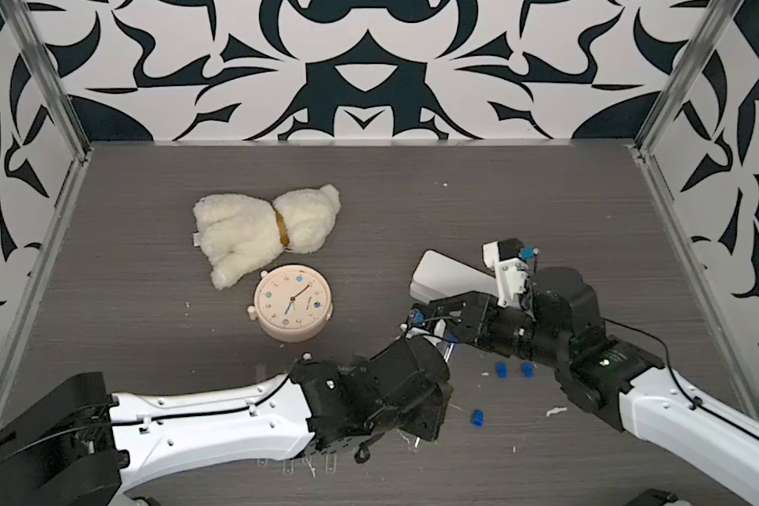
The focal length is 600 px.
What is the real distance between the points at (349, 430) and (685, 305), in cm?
72.6
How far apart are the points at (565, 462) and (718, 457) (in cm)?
36.1
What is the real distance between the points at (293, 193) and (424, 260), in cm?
25.3
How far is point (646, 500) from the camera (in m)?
0.691
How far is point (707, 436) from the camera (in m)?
0.517
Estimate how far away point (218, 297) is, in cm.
99.2
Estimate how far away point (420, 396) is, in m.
0.600
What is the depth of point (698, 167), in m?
1.117
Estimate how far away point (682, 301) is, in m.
1.015
